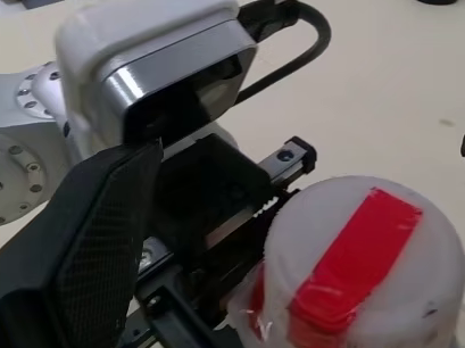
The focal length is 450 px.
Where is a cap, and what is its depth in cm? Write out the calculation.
Pixel: (365, 274)
Edges: (265, 272), (462, 287)
Apparent size = sqrt((462 - 265)^2 + (287 - 272)^2) = 198 px
Actual size ≈ 3.9 cm
Depth = focal length * actual size / apparent size = 450 * 3.9 / 198 = 8.9 cm
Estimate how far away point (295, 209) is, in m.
0.097
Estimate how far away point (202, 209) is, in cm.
14.3
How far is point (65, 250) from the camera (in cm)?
6.2
